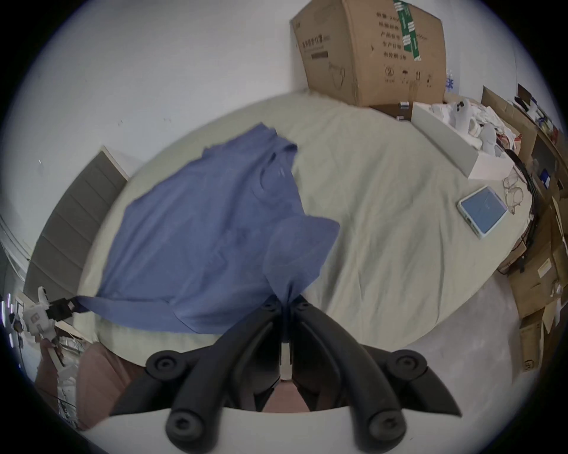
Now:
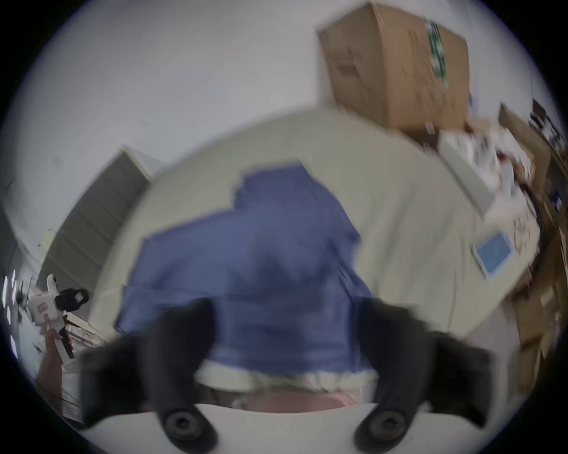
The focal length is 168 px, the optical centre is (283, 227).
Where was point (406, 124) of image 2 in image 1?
[379, 102]
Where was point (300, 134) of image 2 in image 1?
[265, 117]
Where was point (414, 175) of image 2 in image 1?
[384, 141]
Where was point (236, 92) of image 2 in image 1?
[210, 86]
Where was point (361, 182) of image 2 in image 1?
[321, 150]
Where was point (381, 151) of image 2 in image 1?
[348, 122]
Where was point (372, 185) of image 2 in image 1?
[334, 151]
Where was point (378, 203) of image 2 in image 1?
[339, 168]
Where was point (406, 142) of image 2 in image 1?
[377, 115]
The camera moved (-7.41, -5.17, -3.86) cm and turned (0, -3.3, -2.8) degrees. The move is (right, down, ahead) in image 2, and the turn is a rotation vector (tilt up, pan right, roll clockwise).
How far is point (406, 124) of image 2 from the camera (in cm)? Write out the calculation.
Match in image 1: (379, 102)
Lens distortion: too large to triangulate
Estimated depth ≈ 45.0 cm
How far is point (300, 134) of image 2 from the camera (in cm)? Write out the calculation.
Match in image 1: (265, 117)
Lens distortion: too large to triangulate
Estimated depth ≈ 54.0 cm
